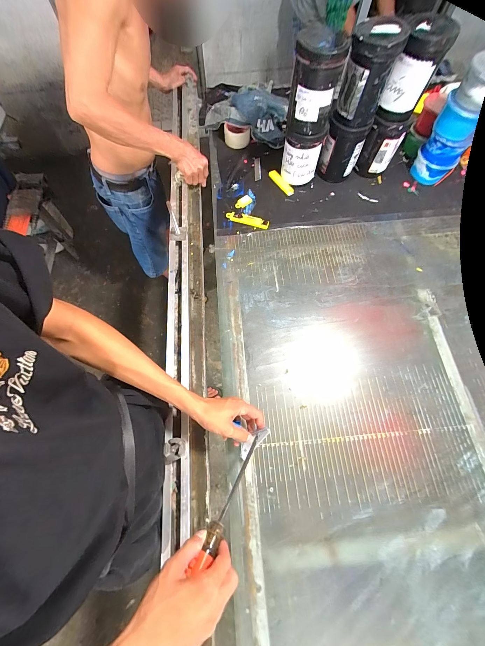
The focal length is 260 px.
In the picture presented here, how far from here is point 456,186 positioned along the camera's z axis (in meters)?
0.865

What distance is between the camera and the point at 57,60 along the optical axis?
153.9 centimetres

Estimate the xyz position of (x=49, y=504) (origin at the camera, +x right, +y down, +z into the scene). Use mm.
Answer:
(-186, 176, 248)

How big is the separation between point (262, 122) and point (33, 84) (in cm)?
182.2

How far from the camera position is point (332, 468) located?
20.73 inches

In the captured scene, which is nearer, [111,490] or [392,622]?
[111,490]

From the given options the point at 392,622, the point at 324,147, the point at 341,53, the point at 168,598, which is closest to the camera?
the point at 168,598

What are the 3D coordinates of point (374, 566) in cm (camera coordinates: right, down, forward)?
(24.1, 44.3, 46.7)

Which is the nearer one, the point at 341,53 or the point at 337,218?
the point at 341,53

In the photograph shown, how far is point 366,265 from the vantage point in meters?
0.718

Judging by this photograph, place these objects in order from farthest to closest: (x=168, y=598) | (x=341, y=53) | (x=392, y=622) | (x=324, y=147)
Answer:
(x=324, y=147) > (x=341, y=53) > (x=392, y=622) > (x=168, y=598)

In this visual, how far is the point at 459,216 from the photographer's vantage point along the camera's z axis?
804mm

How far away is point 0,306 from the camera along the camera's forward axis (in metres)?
0.229

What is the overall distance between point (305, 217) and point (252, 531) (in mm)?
795

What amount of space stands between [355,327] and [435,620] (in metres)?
0.537

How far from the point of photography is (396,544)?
480 mm

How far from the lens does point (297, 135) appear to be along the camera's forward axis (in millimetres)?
711

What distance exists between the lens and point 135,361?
1.338 feet

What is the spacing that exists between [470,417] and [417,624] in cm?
39.0

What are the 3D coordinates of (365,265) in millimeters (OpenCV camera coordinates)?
(344, -160, 718)

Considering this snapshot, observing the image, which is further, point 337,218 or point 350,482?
point 337,218

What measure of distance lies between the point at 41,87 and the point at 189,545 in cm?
255.3

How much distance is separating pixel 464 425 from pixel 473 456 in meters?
0.060
